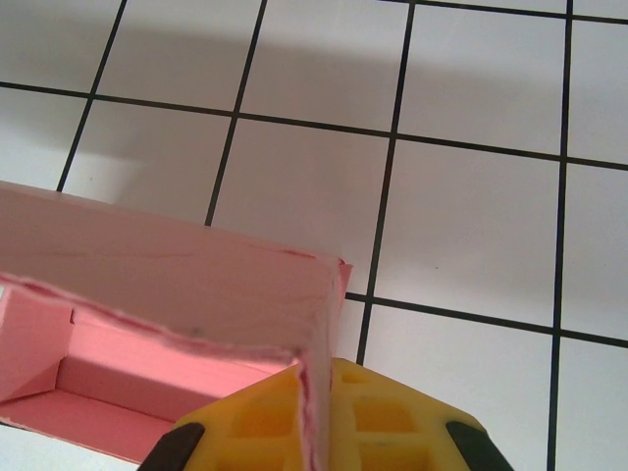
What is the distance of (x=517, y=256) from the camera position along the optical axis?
214 mm

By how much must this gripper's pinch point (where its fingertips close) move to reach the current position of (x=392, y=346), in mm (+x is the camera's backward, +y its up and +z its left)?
(-114, -23, -40)

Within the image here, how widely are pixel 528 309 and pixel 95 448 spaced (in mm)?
225

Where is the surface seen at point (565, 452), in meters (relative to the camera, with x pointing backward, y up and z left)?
(-0.190, -0.106, -0.125)

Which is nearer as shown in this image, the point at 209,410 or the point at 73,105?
the point at 209,410

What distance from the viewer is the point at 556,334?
203mm

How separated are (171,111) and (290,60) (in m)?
0.084

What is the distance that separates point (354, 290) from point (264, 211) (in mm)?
70

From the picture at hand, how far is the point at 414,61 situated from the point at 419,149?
0.062 meters

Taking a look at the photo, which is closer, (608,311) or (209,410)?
(209,410)

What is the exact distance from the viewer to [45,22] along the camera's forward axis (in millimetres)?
272

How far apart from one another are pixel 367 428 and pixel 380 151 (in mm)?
185

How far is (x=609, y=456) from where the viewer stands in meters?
0.189

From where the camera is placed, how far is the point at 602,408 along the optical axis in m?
0.194

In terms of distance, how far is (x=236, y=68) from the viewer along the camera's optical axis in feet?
0.831

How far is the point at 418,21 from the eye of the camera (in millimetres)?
253

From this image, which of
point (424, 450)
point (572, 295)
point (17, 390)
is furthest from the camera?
point (572, 295)

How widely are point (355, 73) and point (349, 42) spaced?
23 millimetres

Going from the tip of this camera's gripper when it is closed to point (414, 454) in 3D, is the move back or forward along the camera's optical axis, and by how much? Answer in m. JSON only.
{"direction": "back", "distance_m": 0.036}

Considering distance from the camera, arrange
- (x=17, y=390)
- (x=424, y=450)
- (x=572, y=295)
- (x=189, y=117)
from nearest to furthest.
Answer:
(x=424, y=450), (x=17, y=390), (x=572, y=295), (x=189, y=117)

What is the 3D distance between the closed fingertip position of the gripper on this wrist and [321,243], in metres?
0.133

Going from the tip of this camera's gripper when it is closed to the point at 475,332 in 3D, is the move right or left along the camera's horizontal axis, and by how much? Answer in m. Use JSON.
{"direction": "right", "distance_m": 0.084}

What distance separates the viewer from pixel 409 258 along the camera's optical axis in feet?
0.714

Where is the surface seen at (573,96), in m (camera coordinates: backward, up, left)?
(-0.234, 0.087, -0.159)

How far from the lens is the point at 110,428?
0.191 metres

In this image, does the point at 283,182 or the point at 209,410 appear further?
the point at 283,182

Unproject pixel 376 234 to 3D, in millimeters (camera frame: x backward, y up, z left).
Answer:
(-222, 3, -36)
